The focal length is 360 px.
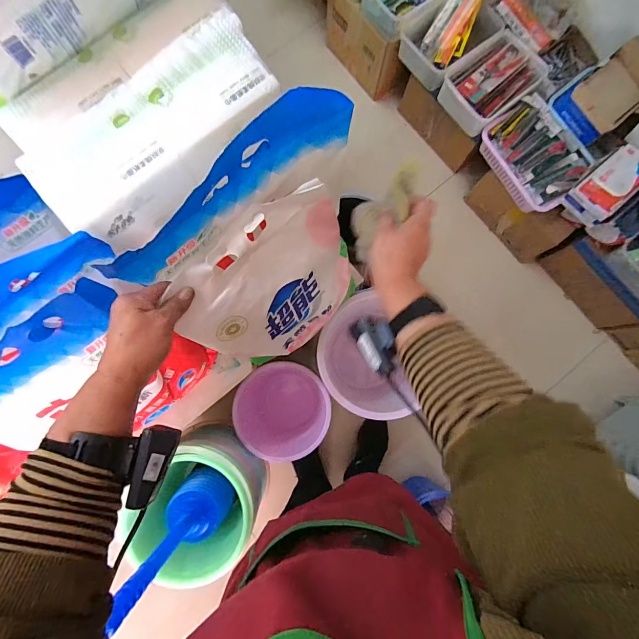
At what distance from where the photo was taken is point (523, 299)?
132.4 centimetres

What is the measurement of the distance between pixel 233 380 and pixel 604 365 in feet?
4.20

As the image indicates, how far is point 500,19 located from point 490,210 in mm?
532

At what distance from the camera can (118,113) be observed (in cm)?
42.1

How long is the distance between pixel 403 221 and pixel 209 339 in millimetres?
281

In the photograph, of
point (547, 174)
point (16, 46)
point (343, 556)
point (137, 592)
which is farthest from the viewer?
point (547, 174)

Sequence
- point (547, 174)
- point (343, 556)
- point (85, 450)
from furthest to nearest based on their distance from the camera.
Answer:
point (547, 174)
point (85, 450)
point (343, 556)

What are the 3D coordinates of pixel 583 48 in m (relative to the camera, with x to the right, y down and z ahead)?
(0.775, -0.795, 1.048)

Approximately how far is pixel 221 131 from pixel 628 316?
1267 millimetres

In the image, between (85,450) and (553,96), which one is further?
(553,96)

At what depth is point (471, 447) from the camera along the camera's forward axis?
0.954 feet

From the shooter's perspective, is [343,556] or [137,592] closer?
[343,556]

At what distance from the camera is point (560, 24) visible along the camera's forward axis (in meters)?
1.02

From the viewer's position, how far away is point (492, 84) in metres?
1.00

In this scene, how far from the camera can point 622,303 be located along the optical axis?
107.5cm

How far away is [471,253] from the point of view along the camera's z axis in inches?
53.28

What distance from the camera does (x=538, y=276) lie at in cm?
123.8

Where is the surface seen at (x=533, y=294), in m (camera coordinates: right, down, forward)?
(0.773, -0.090, 1.288)

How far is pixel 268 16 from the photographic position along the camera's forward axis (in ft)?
4.18

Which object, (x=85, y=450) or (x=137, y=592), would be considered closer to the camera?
(x=85, y=450)

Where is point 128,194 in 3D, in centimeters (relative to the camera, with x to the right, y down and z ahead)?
(-22.8, -14.9, 42.5)

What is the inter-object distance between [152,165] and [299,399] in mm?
894

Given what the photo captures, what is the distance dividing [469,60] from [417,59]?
5.79 inches
